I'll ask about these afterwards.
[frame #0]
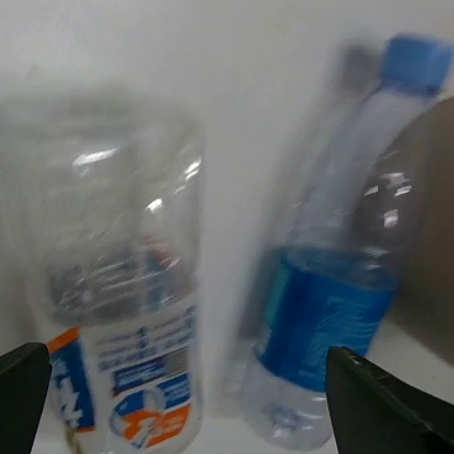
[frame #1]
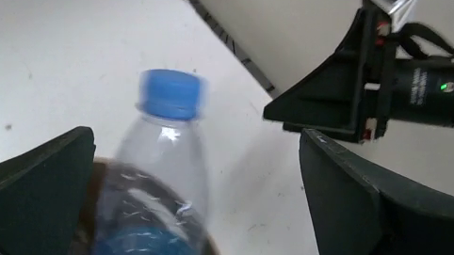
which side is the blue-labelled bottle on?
left
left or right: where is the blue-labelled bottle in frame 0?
right
